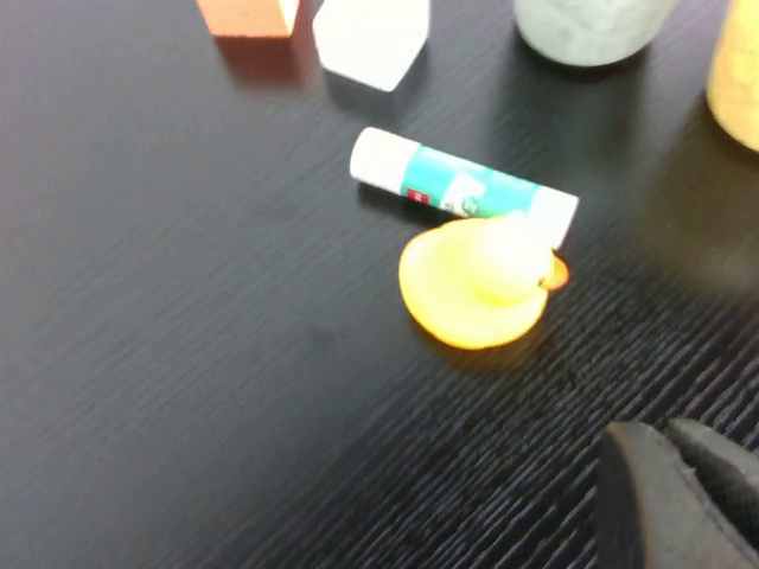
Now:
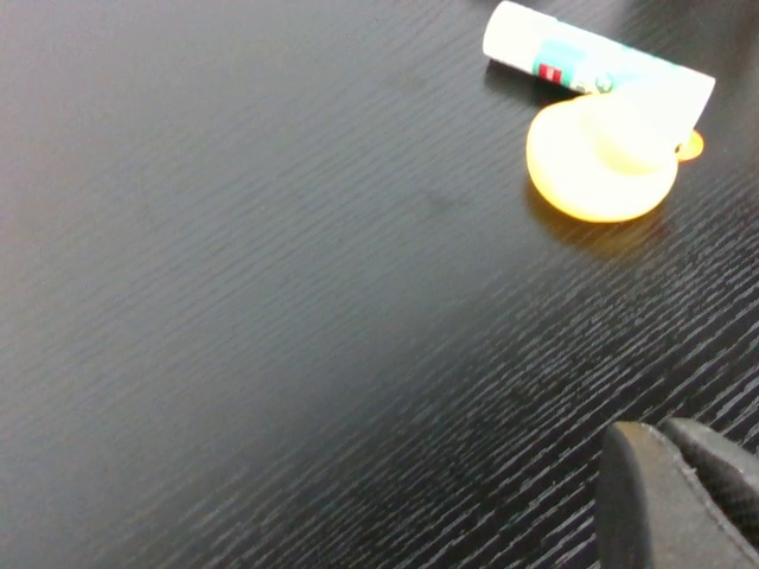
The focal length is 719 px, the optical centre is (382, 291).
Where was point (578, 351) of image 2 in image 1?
[469, 484]
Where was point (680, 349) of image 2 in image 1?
[567, 473]
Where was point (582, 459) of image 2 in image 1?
out of view
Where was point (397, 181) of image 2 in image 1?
[277, 315]
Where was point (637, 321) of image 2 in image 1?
[524, 447]
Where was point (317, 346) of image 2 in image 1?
[200, 508]
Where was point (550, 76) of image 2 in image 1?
[419, 199]
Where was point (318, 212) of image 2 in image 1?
[195, 355]
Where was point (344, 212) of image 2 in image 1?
[223, 353]
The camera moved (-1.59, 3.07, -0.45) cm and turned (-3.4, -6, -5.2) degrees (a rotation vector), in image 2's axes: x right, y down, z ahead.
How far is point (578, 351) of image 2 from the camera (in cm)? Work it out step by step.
In image 1: (469, 484)
Lens distortion: small
Without the rotation = (469, 484) rotated by (3.4, 6, 5.2) degrees = (529, 452)
Shift in y = 452 − 351 = 101 px
Pixels from centre = 452 − 291 = 161 px
Depth = (focal length × move down − pixels from centre × move ahead) / shift = (719 × 3.07 − 161 × (-0.45)) / 101 = (2207.33 − (-72.45)) / 101 = 2279.78 / 101 = 22.6 cm
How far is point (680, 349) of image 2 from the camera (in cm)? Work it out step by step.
In image 1: (567, 473)
Lens distortion: small
Without the rotation = (567, 473) rotated by (3.4, 6, 5.2) degrees = (631, 453)
Shift in y = 453 − 349 = 104 px
Pixels from centre = 453 − 291 = 162 px
Depth = (focal length × move down − pixels from centre × move ahead) / shift = (719 × 3.07 − 162 × (-0.45)) / 104 = (2207.33 − (-72.9)) / 104 = 2280.23 / 104 = 21.9 cm
